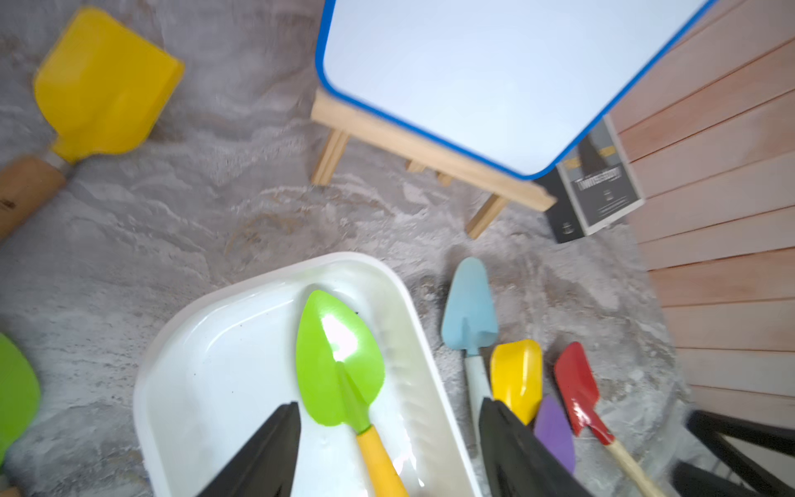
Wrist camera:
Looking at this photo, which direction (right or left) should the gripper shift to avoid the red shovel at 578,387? Left
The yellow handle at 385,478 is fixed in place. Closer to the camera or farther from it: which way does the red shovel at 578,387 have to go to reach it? Closer
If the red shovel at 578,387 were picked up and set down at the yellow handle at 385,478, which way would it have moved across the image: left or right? Left
